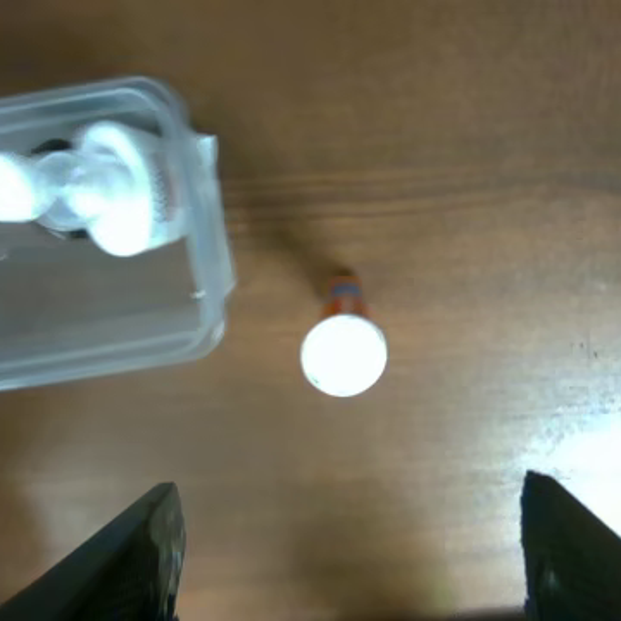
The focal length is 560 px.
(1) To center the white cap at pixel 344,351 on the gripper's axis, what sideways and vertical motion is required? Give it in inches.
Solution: right by 0.2 in, down by 1.6 in
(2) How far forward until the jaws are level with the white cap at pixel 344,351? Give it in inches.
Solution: around 5.2 in
